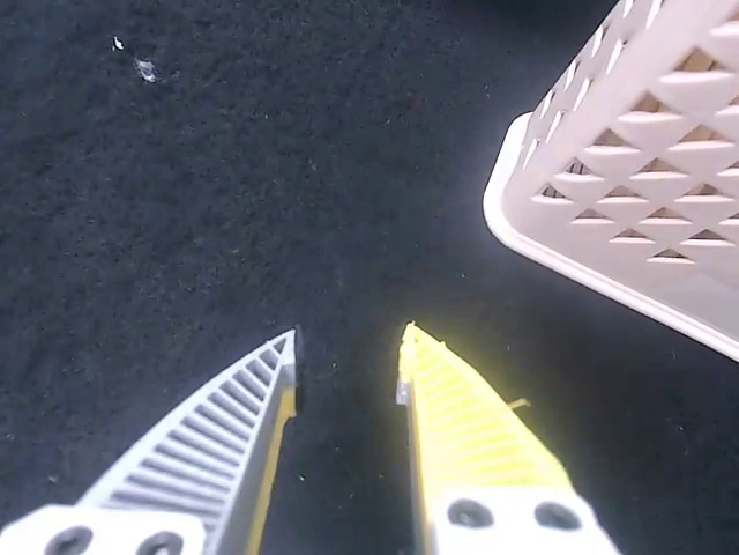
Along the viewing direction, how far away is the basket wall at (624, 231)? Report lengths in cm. 18.6 centimetres
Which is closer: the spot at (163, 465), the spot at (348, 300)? the spot at (163, 465)
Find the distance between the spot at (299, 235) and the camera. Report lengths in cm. 19.4 centimetres
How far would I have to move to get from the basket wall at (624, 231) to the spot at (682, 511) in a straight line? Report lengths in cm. 10.1 centimetres
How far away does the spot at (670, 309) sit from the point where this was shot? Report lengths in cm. 21.2 centimetres
